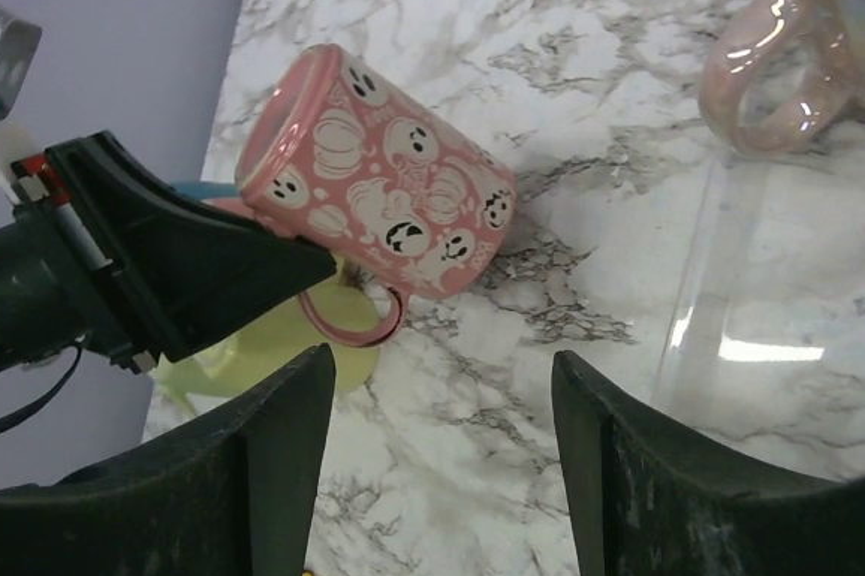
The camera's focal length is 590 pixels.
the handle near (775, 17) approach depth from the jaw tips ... 10.6 cm.
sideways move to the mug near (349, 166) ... Left 4.2 cm.
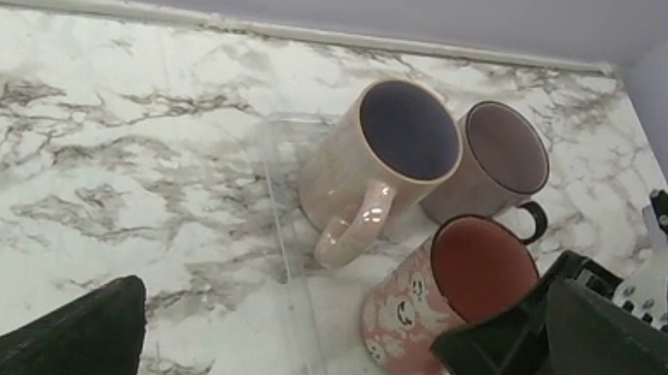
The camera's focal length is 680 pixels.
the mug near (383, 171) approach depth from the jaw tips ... 22.8 cm.
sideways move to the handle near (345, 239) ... Left 1.4 cm.
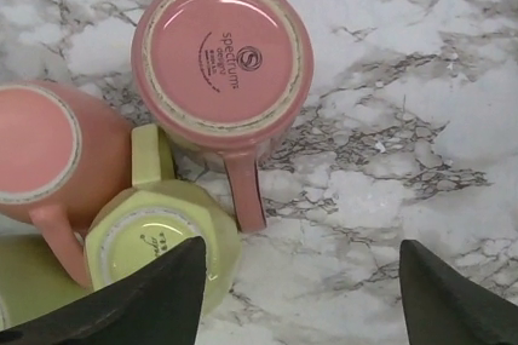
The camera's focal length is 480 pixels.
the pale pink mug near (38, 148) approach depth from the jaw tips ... 7.3 cm.
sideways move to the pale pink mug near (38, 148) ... Left 12.5 cm.
